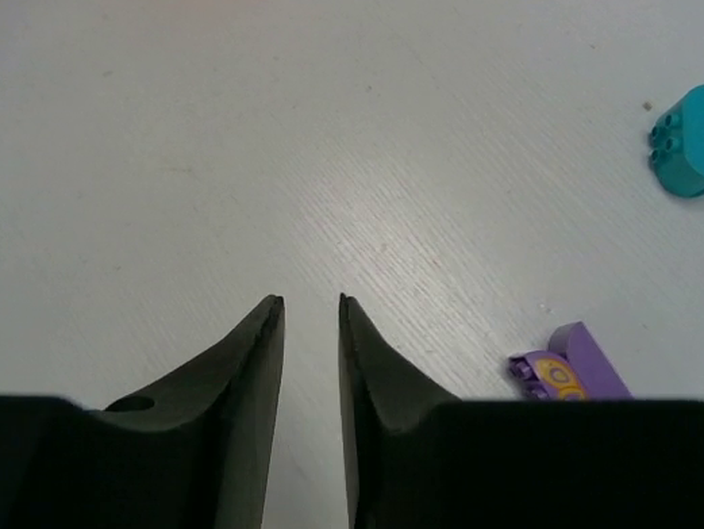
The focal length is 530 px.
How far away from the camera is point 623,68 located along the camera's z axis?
0.364 metres

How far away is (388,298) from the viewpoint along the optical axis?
333mm

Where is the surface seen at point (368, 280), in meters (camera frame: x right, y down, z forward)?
(0.010, 0.010, 0.335)

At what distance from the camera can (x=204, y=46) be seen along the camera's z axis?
1.223 feet

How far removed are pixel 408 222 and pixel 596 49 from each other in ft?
0.601

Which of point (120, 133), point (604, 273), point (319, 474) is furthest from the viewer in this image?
point (120, 133)

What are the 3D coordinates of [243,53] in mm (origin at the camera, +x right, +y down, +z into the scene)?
(-77, -151, 371)

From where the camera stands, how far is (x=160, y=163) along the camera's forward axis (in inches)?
13.93

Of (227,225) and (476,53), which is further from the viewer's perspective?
(476,53)

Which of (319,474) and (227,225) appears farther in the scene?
(227,225)

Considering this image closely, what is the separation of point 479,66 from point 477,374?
0.208 m

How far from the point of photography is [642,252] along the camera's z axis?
1.107ft

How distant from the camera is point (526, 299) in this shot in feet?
1.089

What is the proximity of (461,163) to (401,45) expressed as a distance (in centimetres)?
9.7

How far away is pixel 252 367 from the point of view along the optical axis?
11.1cm

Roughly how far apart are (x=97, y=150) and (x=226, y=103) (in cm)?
9.5

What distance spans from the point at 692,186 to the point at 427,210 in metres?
0.162

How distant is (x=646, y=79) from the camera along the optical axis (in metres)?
0.362

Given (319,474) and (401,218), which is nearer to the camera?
(319,474)

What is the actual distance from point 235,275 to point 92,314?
9.5 cm

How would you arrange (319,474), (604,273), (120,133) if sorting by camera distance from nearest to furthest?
(319,474)
(604,273)
(120,133)

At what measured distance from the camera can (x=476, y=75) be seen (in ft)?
1.197

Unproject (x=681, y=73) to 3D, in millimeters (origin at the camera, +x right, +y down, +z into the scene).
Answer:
(225, -130, 363)
